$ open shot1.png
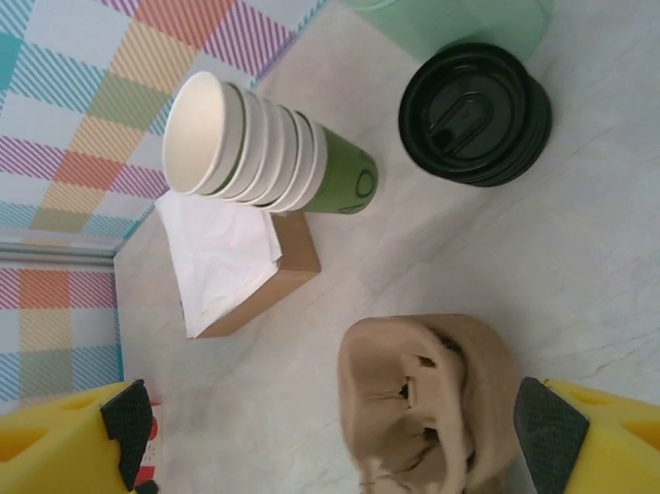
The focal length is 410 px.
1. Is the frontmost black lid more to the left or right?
right
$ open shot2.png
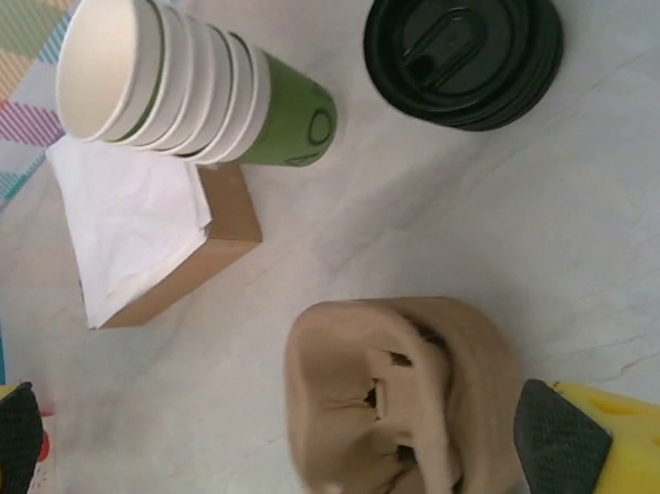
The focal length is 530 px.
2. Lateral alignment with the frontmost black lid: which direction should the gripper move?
right
